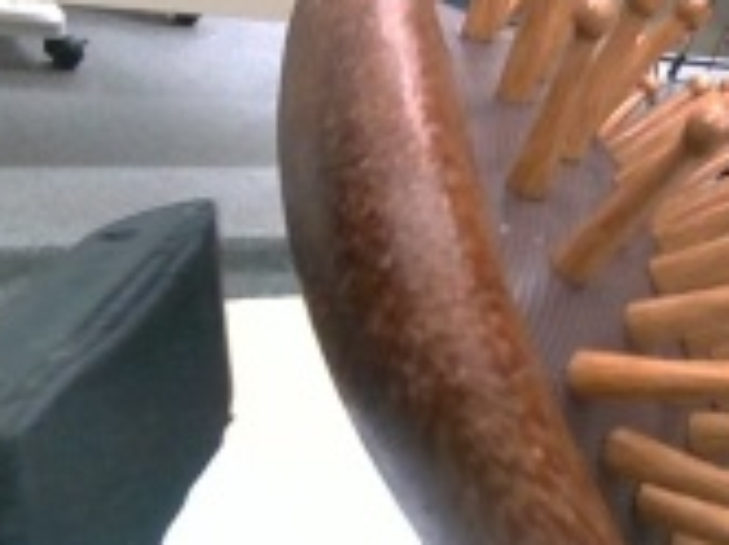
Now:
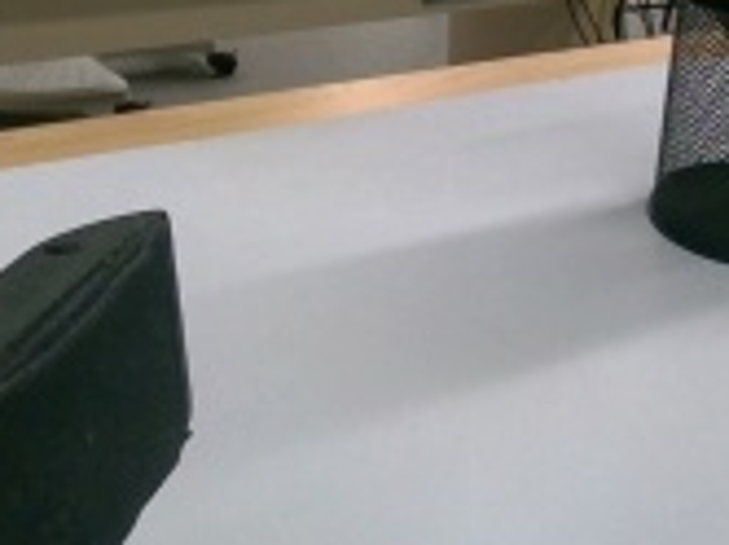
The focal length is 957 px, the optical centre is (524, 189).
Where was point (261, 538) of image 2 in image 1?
out of view
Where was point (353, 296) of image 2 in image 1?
out of view
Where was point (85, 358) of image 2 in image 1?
on the gripper
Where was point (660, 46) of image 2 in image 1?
hidden
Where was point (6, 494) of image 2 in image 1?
on the gripper
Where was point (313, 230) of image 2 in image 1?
out of view
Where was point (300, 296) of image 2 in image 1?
out of view
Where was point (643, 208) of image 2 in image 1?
out of view
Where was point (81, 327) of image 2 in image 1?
on the gripper
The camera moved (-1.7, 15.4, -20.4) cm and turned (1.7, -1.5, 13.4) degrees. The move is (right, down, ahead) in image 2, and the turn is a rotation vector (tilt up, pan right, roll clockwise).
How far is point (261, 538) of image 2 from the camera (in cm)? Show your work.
Match in image 1: out of view, so can't triangulate
Depth ~ 23.1 cm
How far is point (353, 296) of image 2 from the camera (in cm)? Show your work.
Match in image 1: out of view, so can't triangulate
Depth ~ 32.9 cm
